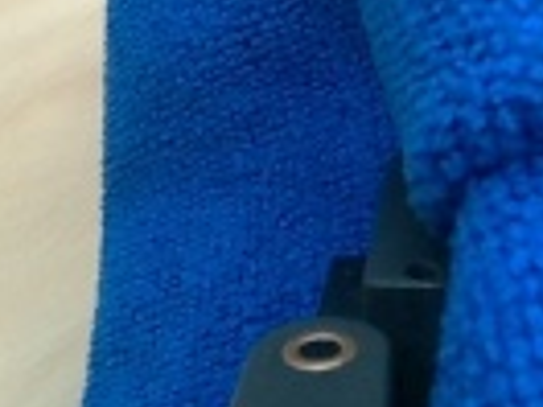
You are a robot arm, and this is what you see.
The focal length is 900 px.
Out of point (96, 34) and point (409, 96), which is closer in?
Point (409, 96) is closer.
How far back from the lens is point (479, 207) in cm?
Approximately 7.5 cm.
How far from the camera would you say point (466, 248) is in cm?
Somewhere near 7.4 cm.
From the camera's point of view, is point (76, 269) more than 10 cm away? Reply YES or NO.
YES.
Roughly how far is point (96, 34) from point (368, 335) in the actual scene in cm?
That's roughly 18.3 cm.
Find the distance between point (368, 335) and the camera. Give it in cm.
Maybe 7.8 cm.
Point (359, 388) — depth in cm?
Somewhere near 7.1 cm.
